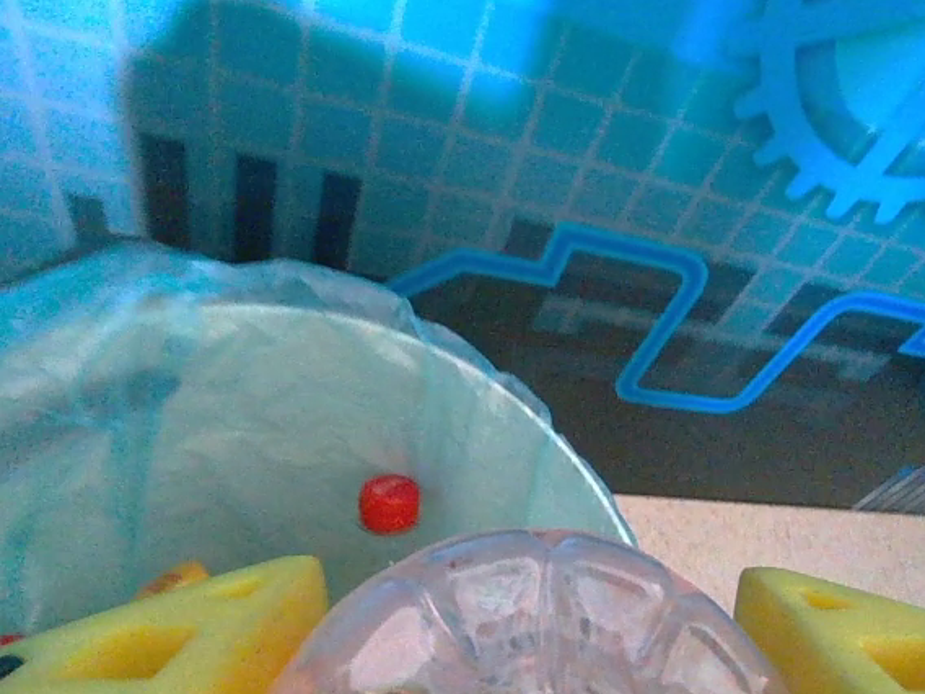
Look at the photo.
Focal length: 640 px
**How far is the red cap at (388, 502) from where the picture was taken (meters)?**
Estimated at 0.312 meters.

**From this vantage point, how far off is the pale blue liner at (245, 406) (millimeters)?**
About 286 millimeters from the camera.

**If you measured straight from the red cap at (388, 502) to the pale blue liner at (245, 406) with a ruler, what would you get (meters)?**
My estimate is 0.081 meters.

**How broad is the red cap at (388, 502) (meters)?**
Roughly 0.030 meters.

